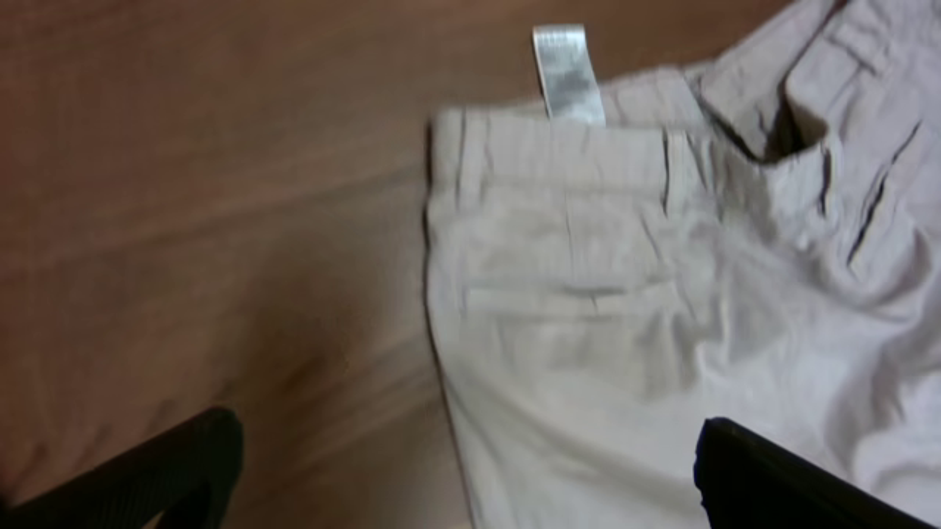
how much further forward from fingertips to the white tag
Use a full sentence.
Only counting the approach direction, the white tag is forward of the fingertip plane by 26.1cm.
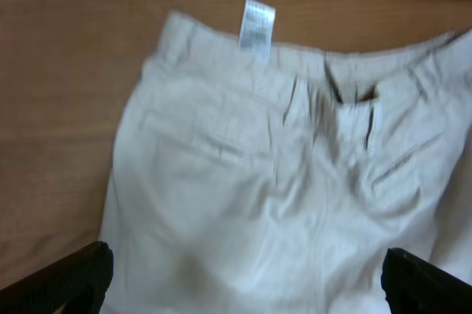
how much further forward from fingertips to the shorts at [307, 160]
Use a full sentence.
Only counting the approach direction, the shorts are forward of the fingertip plane by 21.8cm.
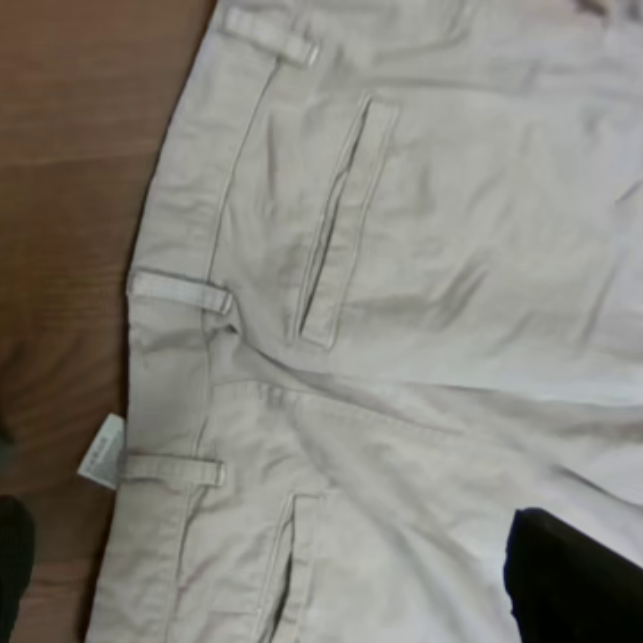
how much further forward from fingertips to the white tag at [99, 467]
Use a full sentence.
Only counting the approach direction, the white tag at [99, 467] is forward of the fingertip plane by 17.9cm.
